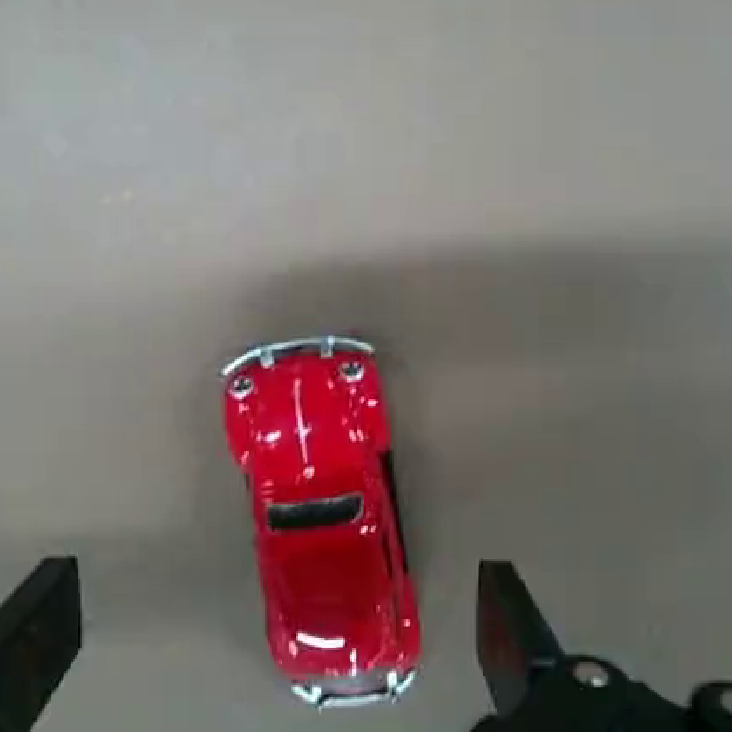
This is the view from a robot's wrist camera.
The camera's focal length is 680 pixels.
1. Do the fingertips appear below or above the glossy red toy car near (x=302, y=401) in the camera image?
below
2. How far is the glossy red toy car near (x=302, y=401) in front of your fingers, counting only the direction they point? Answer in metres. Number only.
0.034
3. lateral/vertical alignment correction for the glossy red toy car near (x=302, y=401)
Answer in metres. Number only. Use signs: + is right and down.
0.003, -0.033
